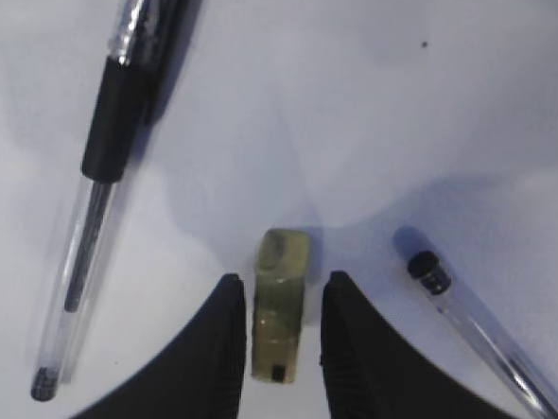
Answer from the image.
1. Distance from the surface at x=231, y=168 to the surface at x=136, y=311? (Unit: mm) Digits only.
56
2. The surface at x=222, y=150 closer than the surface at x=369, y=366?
nope
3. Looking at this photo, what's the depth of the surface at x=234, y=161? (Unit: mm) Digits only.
118
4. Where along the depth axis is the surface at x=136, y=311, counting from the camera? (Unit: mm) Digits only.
143
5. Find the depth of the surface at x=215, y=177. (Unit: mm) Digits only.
121
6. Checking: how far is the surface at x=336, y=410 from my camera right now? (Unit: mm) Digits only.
102
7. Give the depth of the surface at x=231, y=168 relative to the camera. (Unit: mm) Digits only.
119
